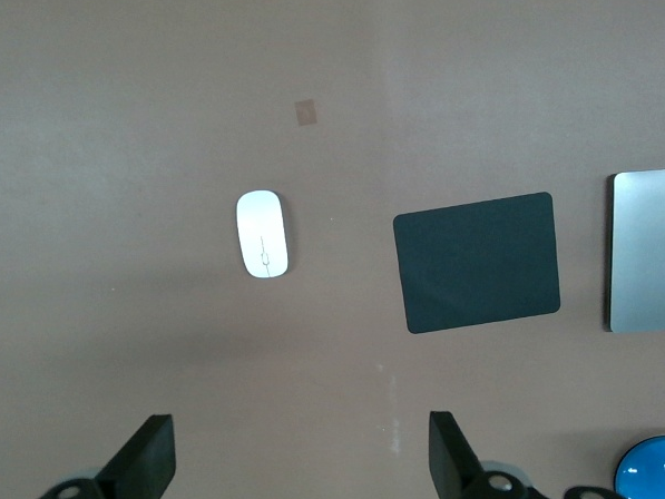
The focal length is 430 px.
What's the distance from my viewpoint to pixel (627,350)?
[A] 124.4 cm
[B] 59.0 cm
[B]
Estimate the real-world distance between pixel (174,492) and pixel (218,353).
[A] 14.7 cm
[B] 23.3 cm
[B]
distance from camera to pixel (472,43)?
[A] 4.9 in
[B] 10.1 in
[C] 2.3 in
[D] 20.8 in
[D]
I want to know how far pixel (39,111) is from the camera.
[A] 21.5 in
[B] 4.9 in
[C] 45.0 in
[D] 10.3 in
[A]
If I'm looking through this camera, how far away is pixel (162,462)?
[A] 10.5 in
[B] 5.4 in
[B]
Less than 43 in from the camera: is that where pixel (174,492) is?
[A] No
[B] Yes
[B]
